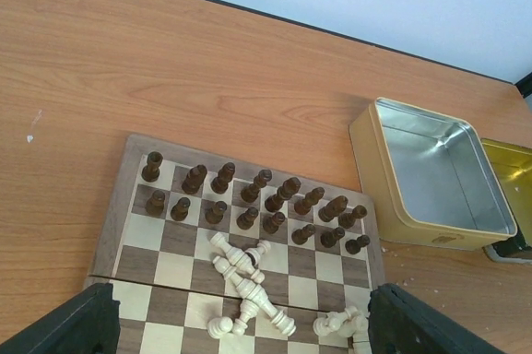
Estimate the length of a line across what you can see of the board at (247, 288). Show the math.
True span ≈ 22.9 cm
Opposite edges: (94, 258), (342, 308)
Span in pixels = √((342 - 94)² + (308 - 258)²) = 253 px
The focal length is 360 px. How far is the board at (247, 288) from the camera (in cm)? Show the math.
Distance = focal length · true span / span in pixels = 360 · 22.9 / 253 = 32.6 cm
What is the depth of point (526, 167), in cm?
59.5
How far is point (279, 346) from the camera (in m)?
0.306
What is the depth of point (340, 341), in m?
0.326
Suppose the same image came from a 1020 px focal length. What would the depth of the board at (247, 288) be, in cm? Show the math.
Distance = focal length · true span / span in pixels = 1020 · 22.9 / 253 = 92.3 cm
